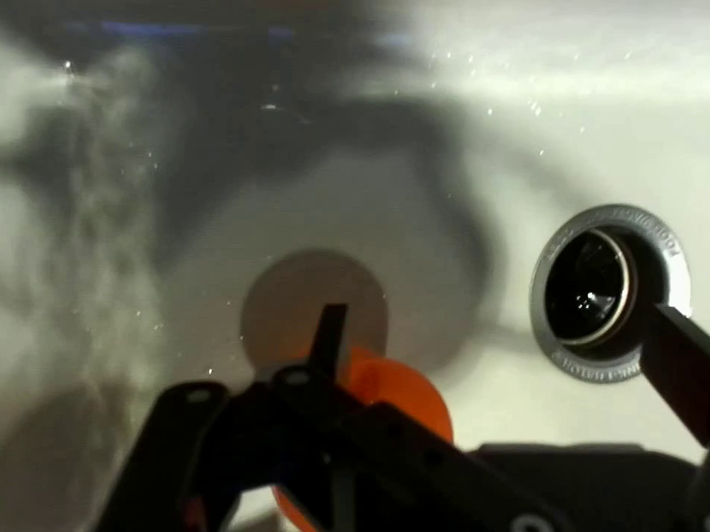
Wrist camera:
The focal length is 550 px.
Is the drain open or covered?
The drain is open, with a dark hole showing inside its metal ring.
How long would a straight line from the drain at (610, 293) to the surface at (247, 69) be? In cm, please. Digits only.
26.2
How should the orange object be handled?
Grip it gently but firmly, since it may be wet and slippery, and keep it clear of the drain.
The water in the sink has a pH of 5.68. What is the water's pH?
The water's pH is 5.68.
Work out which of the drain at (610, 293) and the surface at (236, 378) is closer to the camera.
surface at (236, 378)
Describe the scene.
The camera looks down into a pale sink with a metal-rimmed drain on the right. Black gripper parts cross the lower part of the view, with a bright orange object partly hidden behind them. Shadows and small shiny spots are spread over the sink's surface.
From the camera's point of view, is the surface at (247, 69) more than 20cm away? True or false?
True.
